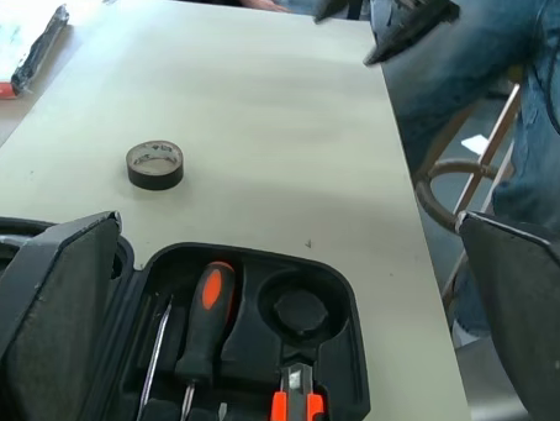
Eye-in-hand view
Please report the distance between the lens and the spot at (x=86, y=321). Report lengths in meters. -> 0.082
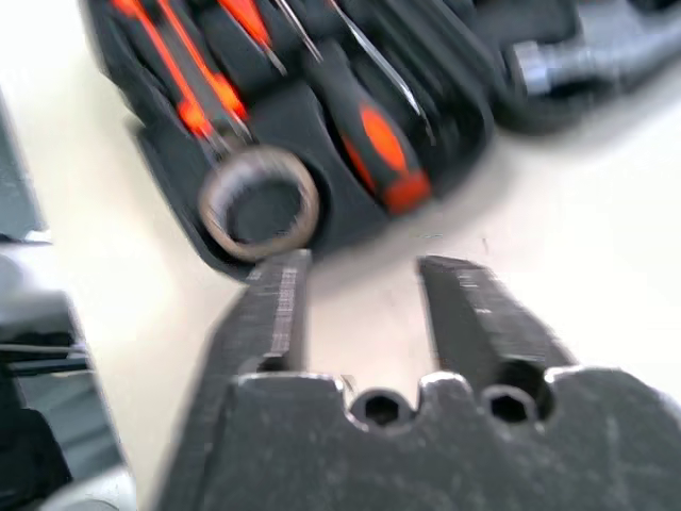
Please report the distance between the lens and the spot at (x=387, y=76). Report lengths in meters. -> 0.210
